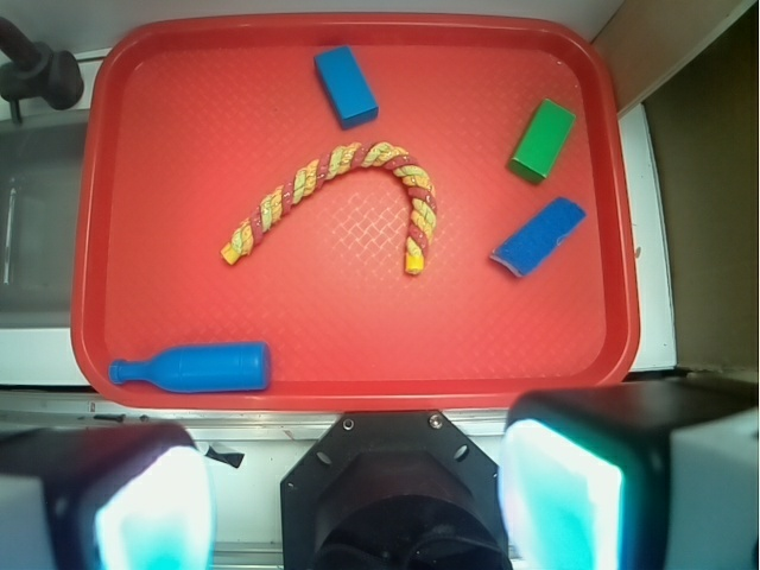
For a two-finger grasp, how wide is the sponge at (538, 236) (centimeters)?
=> About 2.8 cm across.
